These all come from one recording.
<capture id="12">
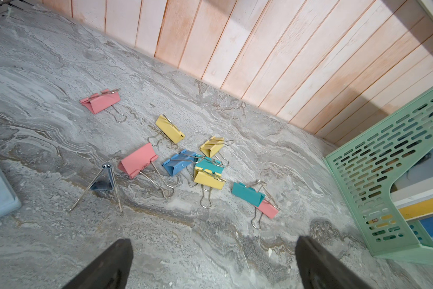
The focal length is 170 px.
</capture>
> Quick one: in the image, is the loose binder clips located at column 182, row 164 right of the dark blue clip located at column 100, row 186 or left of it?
right
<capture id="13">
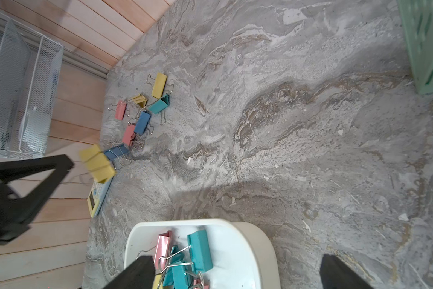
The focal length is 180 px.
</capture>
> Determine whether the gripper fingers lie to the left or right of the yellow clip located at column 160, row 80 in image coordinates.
right
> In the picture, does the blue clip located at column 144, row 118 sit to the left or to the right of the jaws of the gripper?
left
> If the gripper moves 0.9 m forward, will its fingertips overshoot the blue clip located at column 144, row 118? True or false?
true
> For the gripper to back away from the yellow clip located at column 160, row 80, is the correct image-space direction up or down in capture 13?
down
